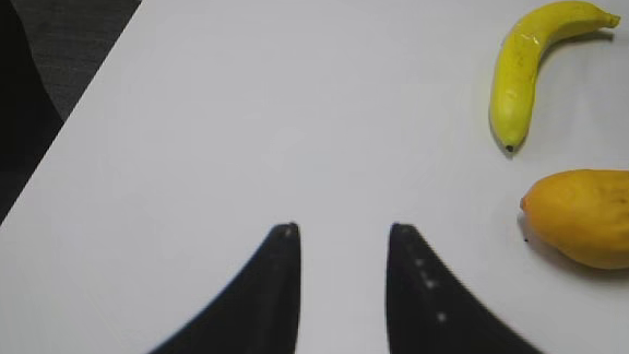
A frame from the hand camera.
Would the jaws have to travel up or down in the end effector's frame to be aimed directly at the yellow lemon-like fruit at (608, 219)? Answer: In the gripper's frame, pointing straight at the yellow lemon-like fruit at (608, 219) requires the gripper to move down.
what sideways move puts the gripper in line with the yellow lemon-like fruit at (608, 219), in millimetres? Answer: 148 millimetres right.
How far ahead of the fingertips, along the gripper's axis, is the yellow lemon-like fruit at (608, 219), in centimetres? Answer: The yellow lemon-like fruit at (608, 219) is 15.9 centimetres ahead.
